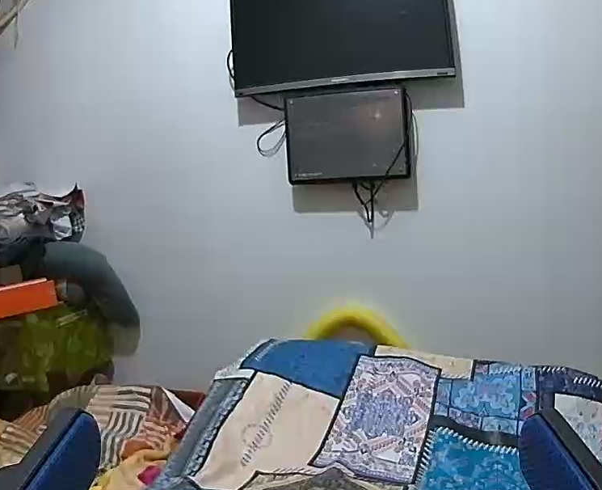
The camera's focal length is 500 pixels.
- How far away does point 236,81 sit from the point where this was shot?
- Around 1.64m
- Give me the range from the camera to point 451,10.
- Around 1.47m
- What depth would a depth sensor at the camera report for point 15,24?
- Around 2.00m
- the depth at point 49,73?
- Around 1.96m
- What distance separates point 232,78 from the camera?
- Around 1.66m
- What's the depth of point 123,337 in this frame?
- Around 2.00m
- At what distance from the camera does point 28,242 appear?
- Around 1.64m
